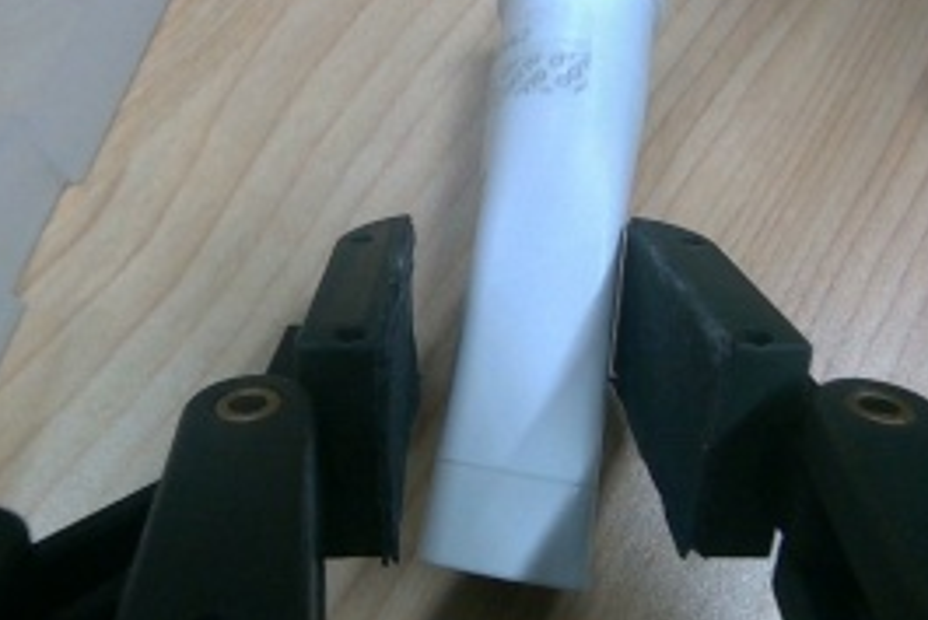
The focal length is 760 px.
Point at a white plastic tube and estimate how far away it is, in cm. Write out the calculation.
Pixel: (513, 502)
Edge pixels: (478, 252), (613, 272)
Size in pixels = √((613 − 478)² + (272 − 252)²) = 136 px
Real size ≈ 1.6 cm
Distance = focal length × real size / size in pixels = 760 × 1.6 / 136 = 8.9 cm
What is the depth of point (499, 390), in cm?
8.6
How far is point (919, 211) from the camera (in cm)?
12.4
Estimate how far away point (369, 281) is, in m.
0.083
